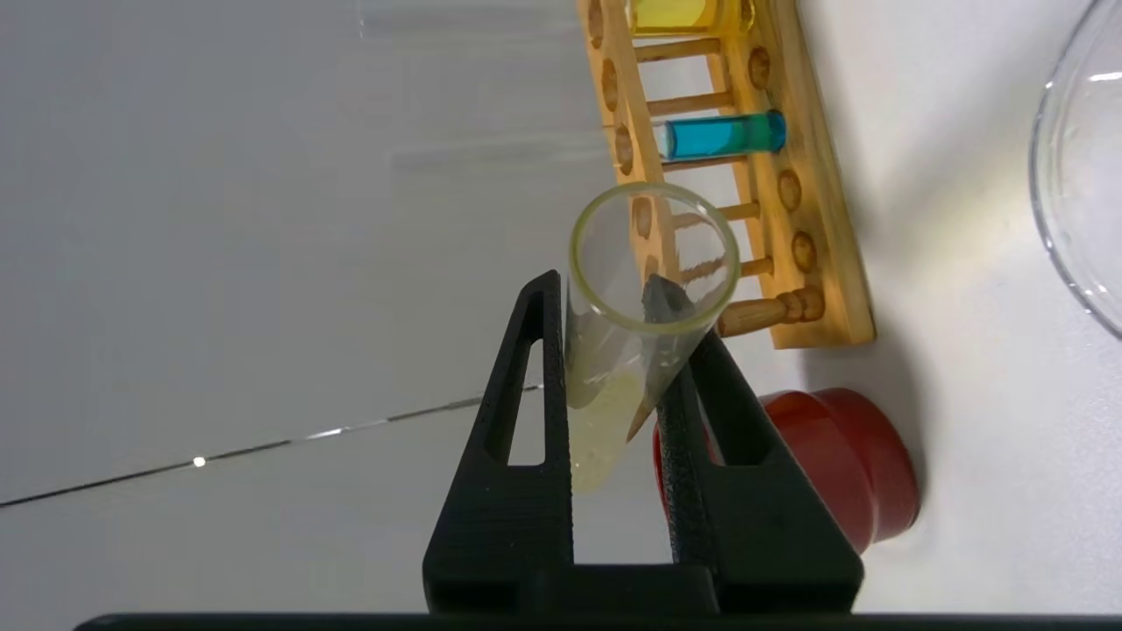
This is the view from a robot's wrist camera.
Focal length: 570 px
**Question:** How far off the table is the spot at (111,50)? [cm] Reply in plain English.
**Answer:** Relative to the table, the height of the spot at (111,50) is 38.8 cm.

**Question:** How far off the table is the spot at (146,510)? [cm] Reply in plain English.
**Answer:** Measured up from the table, the spot at (146,510) is at 42.3 cm.

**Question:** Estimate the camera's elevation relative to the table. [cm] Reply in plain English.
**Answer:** The camera is 16.9 cm above the table.

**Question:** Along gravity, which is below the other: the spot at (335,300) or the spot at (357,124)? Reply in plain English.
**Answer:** Of the spot at (335,300) and the spot at (357,124), the spot at (357,124) is lower.

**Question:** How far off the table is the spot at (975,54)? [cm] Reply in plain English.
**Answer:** Measured up from the table, the spot at (975,54) is at 0.0 cm.

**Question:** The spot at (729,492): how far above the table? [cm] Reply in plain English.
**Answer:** Relative to the table, the height of the spot at (729,492) is 13.9 cm.

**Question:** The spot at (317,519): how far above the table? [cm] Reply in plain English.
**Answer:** Relative to the table, the height of the spot at (317,519) is 30.8 cm.

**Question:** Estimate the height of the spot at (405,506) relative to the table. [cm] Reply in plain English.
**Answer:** Measured up from the table, the spot at (405,506) is at 24.3 cm.

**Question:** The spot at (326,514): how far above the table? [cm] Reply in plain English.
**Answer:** Relative to the table, the height of the spot at (326,514) is 30.1 cm.

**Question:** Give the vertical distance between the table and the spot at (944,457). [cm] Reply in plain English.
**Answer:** Measured up from the table, the spot at (944,457) is at 0.0 cm.

